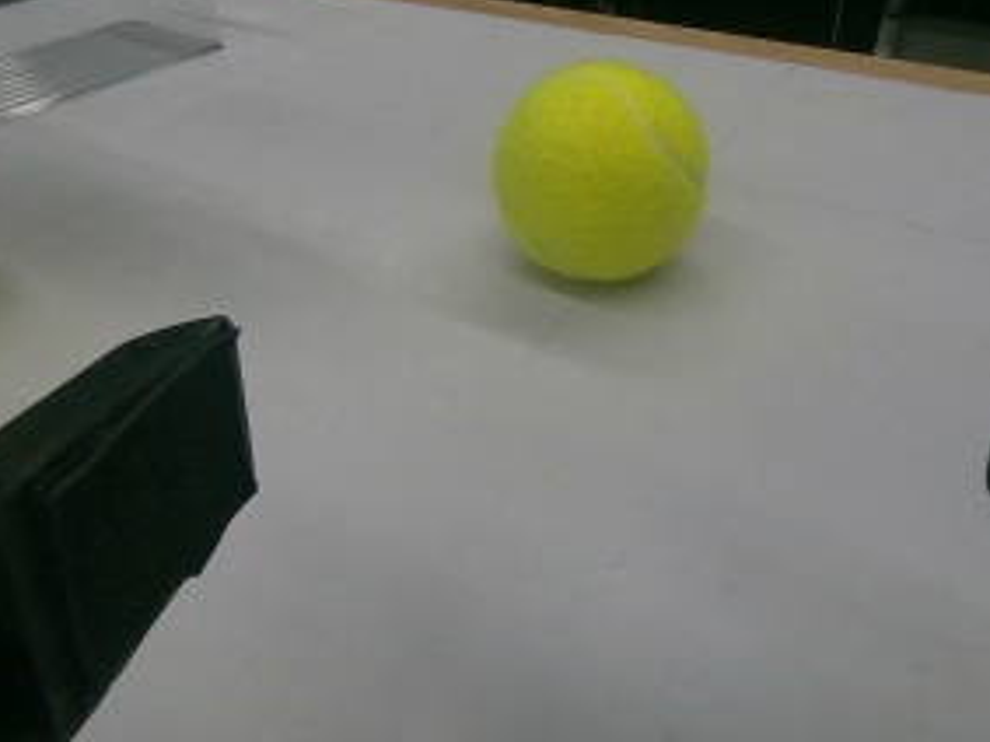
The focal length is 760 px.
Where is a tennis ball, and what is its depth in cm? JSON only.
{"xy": [599, 152], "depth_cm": 20.5}
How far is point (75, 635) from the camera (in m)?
0.059
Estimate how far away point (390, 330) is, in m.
0.228
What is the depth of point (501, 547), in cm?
16.7
